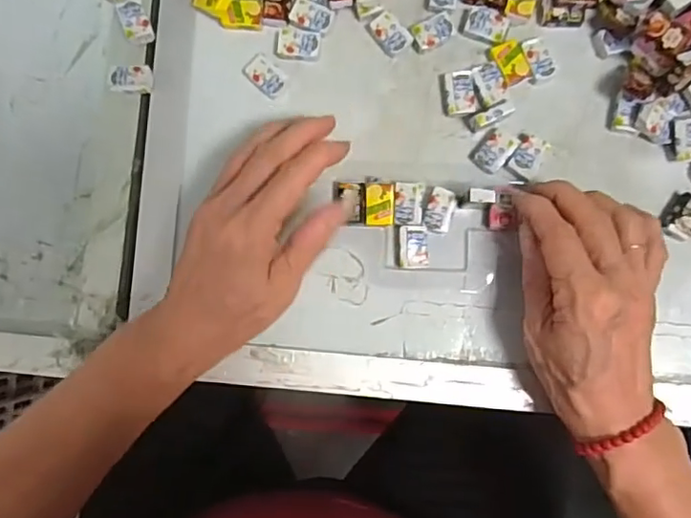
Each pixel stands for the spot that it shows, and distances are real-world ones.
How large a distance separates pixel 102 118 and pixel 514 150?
26.2 centimetres

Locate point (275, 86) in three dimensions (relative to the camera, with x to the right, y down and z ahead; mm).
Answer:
(-44, -108, 356)

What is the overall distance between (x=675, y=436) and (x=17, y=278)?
0.396m

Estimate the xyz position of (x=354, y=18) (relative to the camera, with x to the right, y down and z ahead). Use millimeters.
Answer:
(5, -152, 362)

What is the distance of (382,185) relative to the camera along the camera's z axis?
346 mm

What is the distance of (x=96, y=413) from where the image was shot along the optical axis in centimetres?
28.2

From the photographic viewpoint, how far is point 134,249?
0.360 metres

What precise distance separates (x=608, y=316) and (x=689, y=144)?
13.5 centimetres

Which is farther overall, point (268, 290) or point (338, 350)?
point (338, 350)

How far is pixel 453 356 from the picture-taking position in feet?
1.141

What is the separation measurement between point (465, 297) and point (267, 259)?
0.427 ft

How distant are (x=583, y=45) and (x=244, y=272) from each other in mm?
253

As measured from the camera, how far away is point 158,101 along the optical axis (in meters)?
0.365

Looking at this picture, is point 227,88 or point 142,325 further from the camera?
point 227,88

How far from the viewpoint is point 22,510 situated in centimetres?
26.3

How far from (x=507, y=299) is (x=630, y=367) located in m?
0.077

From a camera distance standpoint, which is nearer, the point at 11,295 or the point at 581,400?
the point at 581,400

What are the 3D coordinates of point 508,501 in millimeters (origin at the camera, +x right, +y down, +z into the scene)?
(123, 183, 433)

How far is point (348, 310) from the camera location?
351mm

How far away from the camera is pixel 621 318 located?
0.284m

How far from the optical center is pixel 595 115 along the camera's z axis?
356 millimetres
